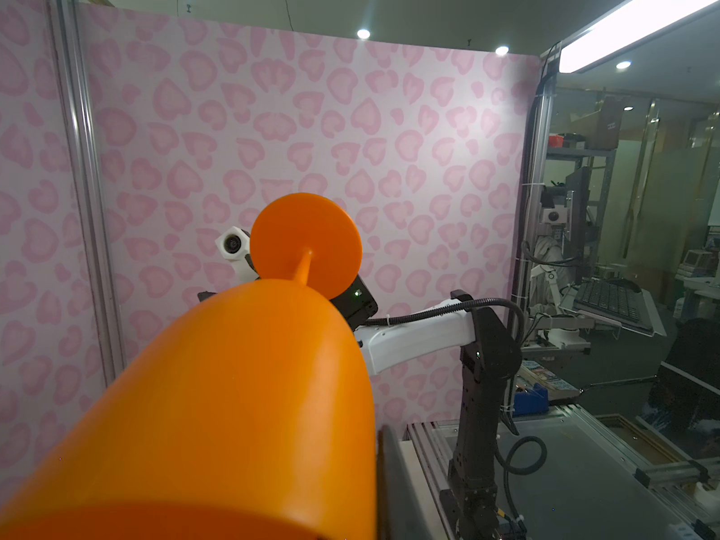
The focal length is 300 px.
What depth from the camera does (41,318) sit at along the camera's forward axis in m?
0.570

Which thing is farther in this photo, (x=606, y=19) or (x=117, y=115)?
(x=117, y=115)

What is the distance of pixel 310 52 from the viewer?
67.3 centimetres

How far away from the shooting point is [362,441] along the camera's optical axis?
0.225ft

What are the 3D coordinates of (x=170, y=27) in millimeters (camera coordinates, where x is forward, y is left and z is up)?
(633, 386, 464)

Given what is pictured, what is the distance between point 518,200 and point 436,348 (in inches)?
21.59

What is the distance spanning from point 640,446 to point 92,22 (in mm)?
2165

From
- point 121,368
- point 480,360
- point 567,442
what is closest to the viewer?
point 480,360

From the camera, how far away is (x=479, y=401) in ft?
1.492

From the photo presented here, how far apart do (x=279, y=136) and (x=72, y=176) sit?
418mm

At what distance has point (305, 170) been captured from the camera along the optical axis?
2.383 feet

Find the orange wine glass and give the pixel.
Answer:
(231,397)

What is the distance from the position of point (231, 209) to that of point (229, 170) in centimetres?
8.2

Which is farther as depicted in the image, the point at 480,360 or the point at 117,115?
the point at 117,115

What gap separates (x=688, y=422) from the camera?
4.080 ft

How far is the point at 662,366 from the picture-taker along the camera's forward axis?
1.348m

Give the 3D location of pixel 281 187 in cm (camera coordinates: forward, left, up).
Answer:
(72.7, 18.5, 18.3)

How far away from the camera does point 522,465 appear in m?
0.741
